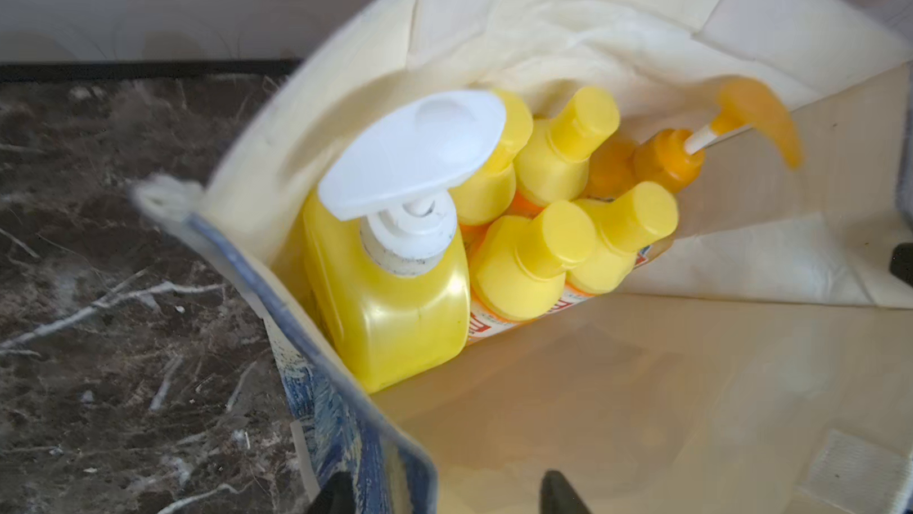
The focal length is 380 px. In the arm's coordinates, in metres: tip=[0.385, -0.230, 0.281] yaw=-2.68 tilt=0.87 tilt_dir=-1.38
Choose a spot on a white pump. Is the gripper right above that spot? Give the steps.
White pump: pixel (395, 303)
Spot straight below the gripper: (355, 449)
Error right in the image ≈ -0.007 m (measured parallel to the ground, though from here the point appears right of the landing spot)
Error up in the image ≈ 0.059 m
Image right, in the arm's axes = (cos(yaw), sin(yaw)) = (cos(-2.68), sin(-2.68)) = (-0.895, -0.445)
Image up, in the arm's axes = (-sin(yaw), cos(yaw)) = (0.445, -0.895)
Move = error right · image right + error up · image up = -0.007 · (-0.895, -0.445) + 0.059 · (0.445, -0.895) = (0.033, -0.050) m
New position = tip + move = (0.385, -0.230) + (0.033, -0.050) = (0.418, -0.280) m
Distance to move = √(0.033² + (-0.050)²) = 0.060 m
Lined up (within 0.02 m)? 0.060 ≥ 0.02, so no
